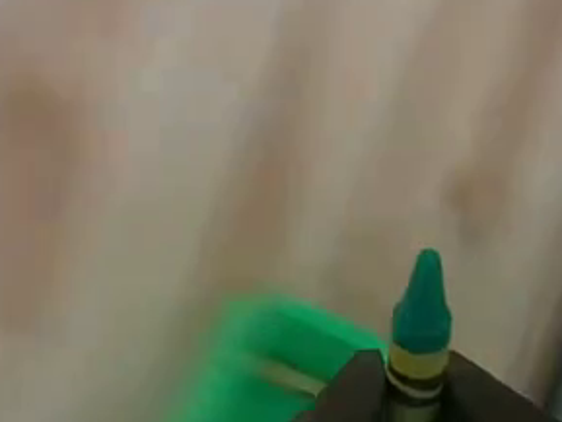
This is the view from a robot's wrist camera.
How far off is the green tray at (234, 397) from whoever took this picture? [m] Digits only. -> 0.241
More than 0.05 m between the camera and the green crayon at (417, 325)? Answer yes or no. -> yes
So how far away from us is the surface at (368, 387) in this picture? [m] Digits only. -> 0.086
From the camera's point of view, is the surface at (20, 224) or the surface at (492, 393) farther away? -> surface at (20, 224)
distance from the green tray at (234, 397) to the green crayon at (417, 325)? [m] Digits only. -> 0.169
What's the depth of the surface at (4, 133) in this frame? [m] Digits only. -> 0.197
